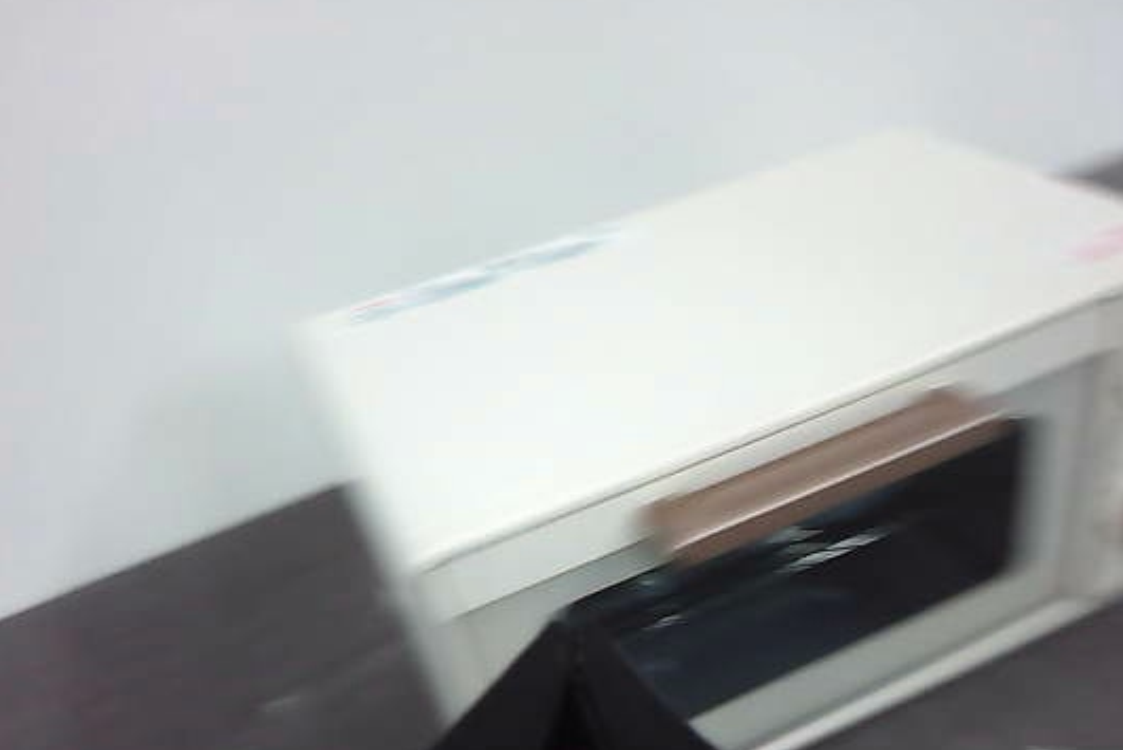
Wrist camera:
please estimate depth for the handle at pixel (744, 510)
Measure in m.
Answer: It's about 0.320 meters away.
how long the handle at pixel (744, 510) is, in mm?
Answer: 130 millimeters end to end.
